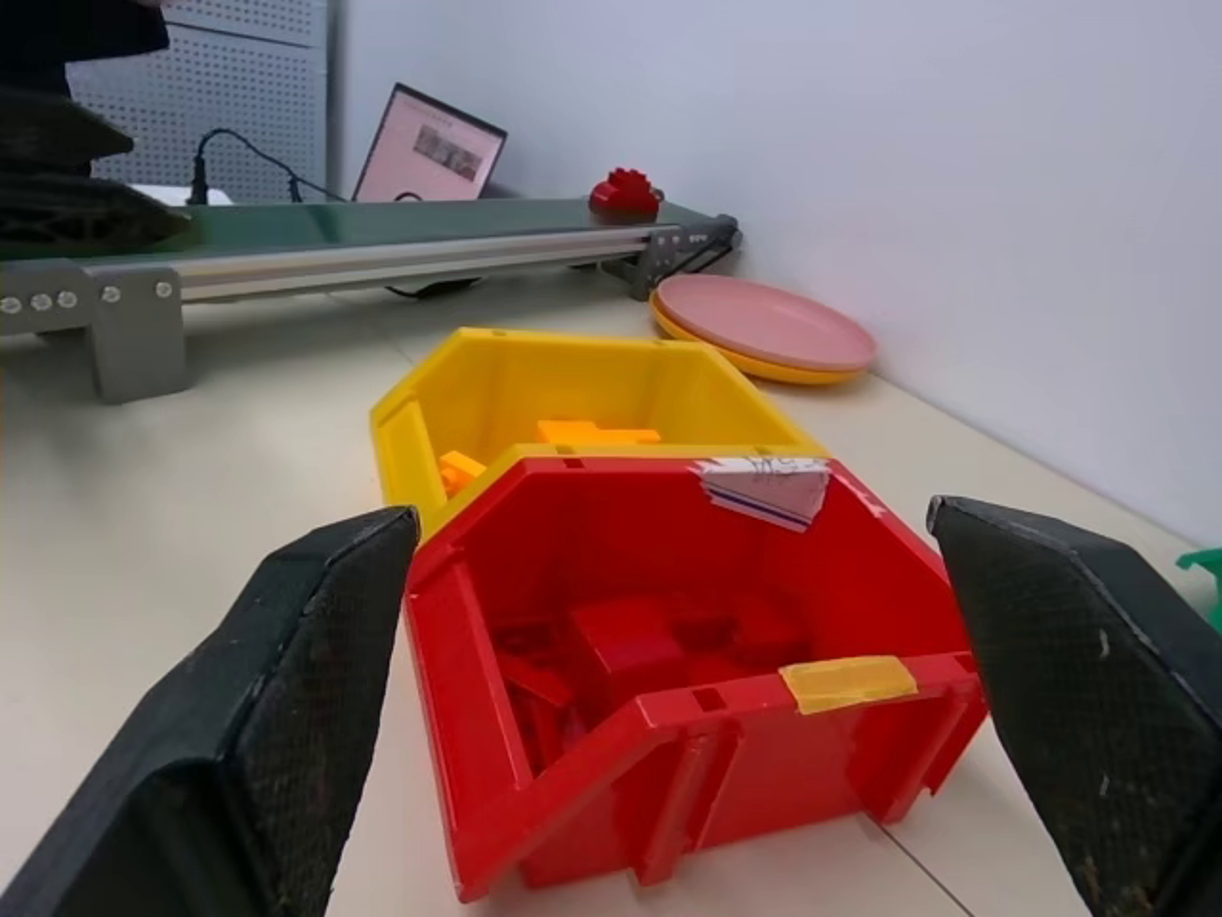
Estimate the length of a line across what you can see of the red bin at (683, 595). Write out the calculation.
True size ≈ 12.7 cm
Edge pixels: (658, 459), (728, 841)
Apparent size = sqrt((728 - 658)^2 + (841 - 459)^2) = 388 px
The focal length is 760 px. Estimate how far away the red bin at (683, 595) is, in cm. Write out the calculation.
Distance from the camera = focal length * true size / apparent size = 760 * 12.7 / 388 = 24.9 cm
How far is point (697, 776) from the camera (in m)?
0.188
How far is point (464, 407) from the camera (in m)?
0.369
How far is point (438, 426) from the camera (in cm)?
36.7
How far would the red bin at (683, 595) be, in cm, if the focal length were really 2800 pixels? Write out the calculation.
Distance from the camera = focal length * true size / apparent size = 2800 * 12.7 / 388 = 91.6 cm
